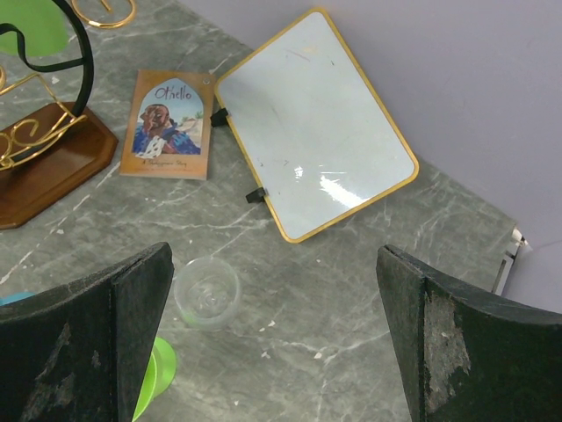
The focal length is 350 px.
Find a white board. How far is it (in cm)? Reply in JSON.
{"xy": [325, 149], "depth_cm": 49.1}
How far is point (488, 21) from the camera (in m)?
0.398
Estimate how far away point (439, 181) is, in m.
0.613
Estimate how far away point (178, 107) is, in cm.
56.7
